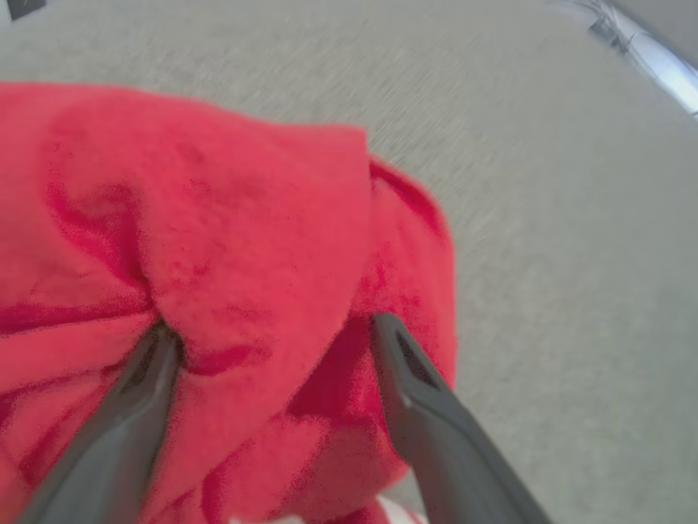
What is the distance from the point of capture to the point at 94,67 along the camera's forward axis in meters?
0.16

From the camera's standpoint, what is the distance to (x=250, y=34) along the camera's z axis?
197 mm

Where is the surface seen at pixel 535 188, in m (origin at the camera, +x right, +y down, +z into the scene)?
(0.081, -0.033, 0.215)

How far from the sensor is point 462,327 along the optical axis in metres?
0.17

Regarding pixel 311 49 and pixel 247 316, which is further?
pixel 311 49

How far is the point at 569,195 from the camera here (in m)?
0.22

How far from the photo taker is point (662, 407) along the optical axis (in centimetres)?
19.1

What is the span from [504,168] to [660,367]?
0.10 metres

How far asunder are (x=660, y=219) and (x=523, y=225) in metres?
0.09

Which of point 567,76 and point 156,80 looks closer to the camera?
point 156,80

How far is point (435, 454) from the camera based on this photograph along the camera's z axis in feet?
0.24

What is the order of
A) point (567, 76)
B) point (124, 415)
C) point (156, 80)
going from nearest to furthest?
point (124, 415) < point (156, 80) < point (567, 76)

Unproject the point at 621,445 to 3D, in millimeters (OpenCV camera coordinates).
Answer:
(94, 64, 174)

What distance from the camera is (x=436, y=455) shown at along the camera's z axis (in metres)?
0.07

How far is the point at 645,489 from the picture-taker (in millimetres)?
171

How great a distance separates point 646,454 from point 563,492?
4.4cm

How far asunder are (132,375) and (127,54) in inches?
5.83

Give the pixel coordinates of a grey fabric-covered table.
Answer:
[625,349]
